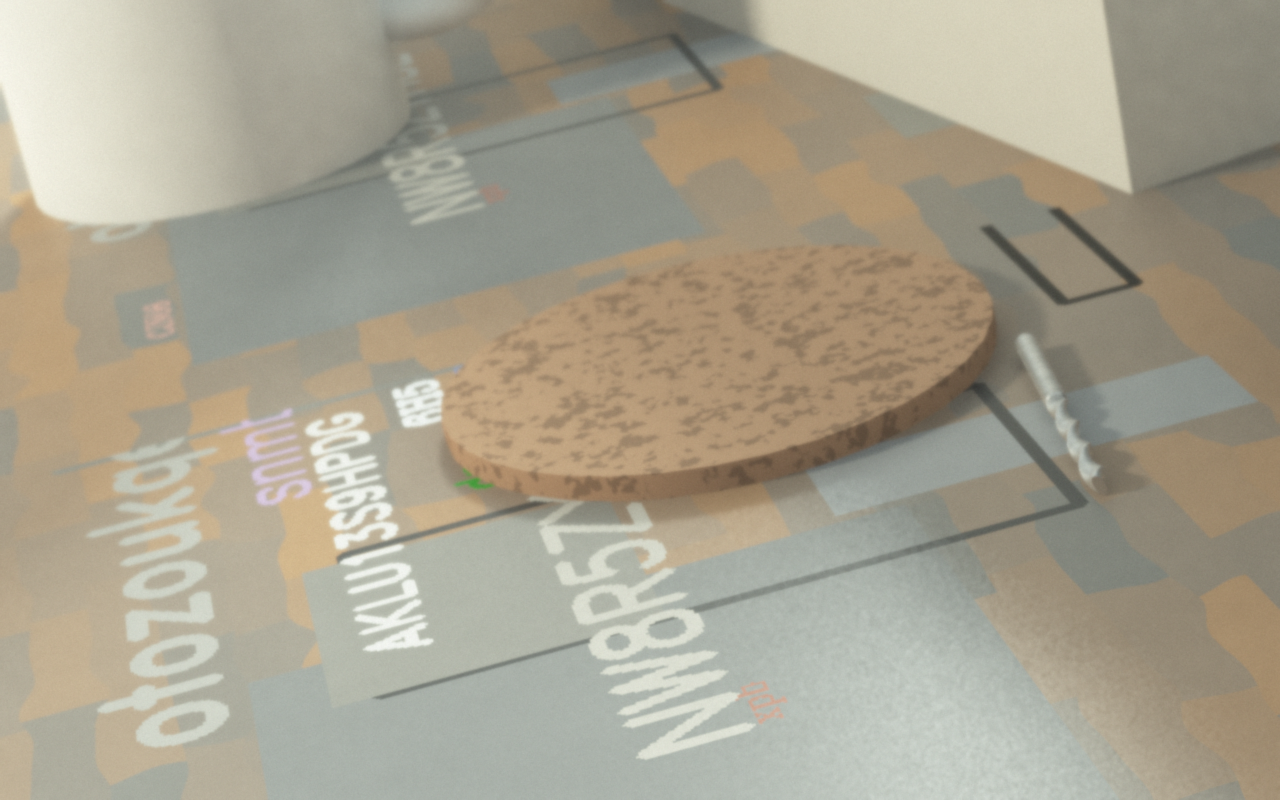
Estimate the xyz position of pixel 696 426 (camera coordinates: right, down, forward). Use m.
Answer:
(0.008, 0.004, 0.455)

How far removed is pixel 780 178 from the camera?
564 millimetres

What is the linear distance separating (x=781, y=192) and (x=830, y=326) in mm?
80

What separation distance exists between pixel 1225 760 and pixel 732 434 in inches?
4.74

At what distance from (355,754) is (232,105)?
24.7 cm

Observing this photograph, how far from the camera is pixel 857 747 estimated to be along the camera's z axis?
1.202 feet

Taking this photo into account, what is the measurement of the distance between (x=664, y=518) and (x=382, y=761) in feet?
0.221

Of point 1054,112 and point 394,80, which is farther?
point 394,80

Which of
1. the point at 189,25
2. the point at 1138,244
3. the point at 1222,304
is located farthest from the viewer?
the point at 189,25

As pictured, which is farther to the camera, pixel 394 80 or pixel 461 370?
pixel 394 80

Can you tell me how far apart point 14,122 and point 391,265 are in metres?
0.115

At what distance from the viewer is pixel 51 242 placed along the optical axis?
2.034 feet

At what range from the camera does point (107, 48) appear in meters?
0.606

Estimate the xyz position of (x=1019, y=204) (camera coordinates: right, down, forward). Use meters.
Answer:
(0.064, -0.033, 0.526)

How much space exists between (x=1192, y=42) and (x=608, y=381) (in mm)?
117

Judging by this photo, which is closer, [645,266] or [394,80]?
[645,266]

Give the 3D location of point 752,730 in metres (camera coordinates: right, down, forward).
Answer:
(0.014, 0.040, 0.375)

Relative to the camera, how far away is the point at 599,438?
459mm

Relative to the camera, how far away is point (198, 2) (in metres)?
0.603

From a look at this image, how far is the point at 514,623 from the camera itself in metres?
0.416

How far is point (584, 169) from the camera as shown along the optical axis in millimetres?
593

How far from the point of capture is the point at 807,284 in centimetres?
50.0

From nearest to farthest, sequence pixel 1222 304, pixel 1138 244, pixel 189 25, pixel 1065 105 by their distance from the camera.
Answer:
pixel 1222 304 < pixel 1138 244 < pixel 1065 105 < pixel 189 25
